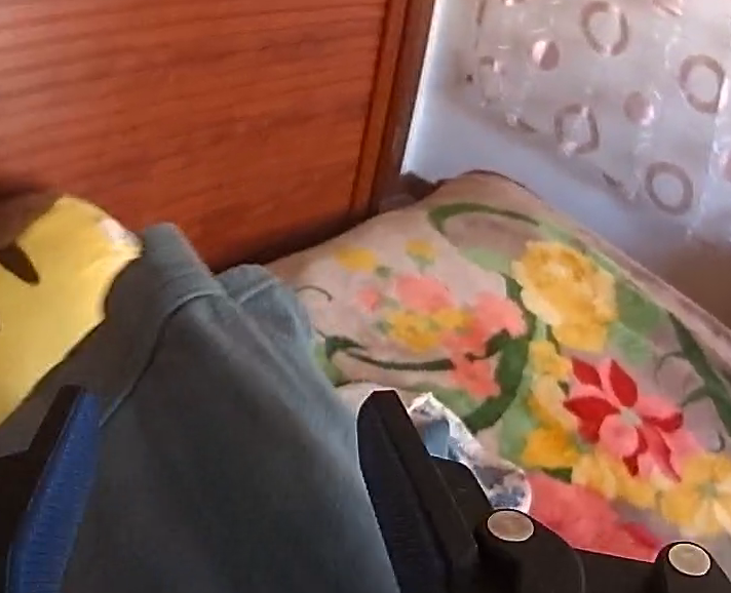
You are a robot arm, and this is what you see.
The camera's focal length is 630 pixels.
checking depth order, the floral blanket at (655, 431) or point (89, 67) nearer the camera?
point (89, 67)

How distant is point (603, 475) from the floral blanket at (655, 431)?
~145 mm

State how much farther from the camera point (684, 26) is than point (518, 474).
~771 mm

